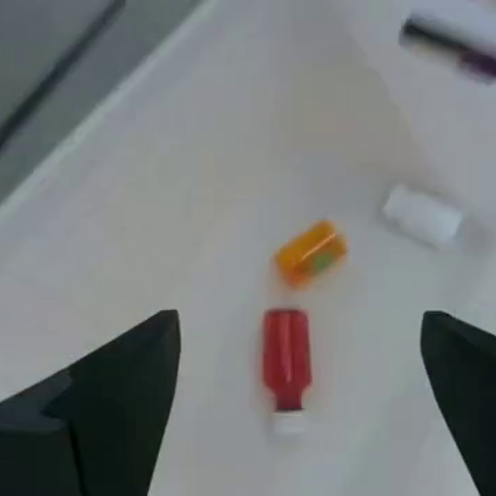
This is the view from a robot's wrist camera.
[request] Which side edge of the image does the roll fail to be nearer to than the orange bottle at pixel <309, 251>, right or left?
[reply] left
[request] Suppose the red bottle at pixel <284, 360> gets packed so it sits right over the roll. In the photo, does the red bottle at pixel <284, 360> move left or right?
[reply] right
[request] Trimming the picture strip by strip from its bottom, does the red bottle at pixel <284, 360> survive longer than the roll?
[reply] no
